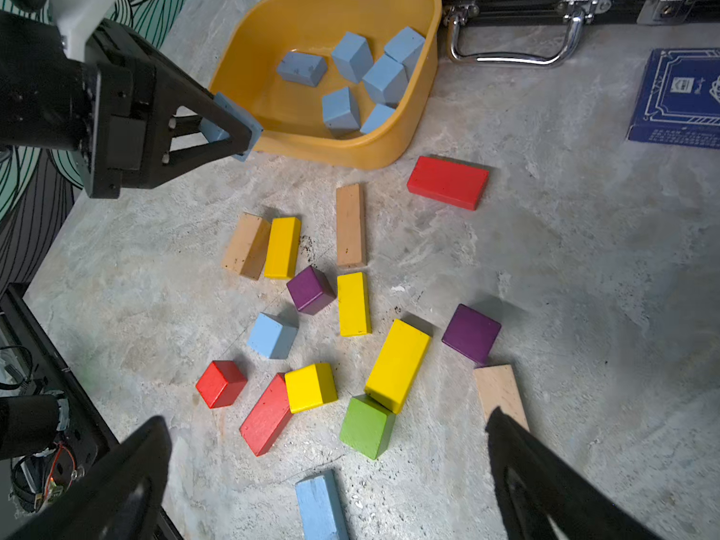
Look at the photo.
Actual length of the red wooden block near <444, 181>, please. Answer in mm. About 59 mm, I think.
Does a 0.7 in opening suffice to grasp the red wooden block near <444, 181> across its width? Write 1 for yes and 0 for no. 0
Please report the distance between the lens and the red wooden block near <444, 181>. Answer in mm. The depth is 275 mm.
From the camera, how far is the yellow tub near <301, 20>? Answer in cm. About 38.1 cm.
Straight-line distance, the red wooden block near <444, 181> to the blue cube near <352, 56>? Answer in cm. It comes to 16.3 cm.
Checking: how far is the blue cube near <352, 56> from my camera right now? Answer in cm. It's roughly 33.4 cm from the lens.
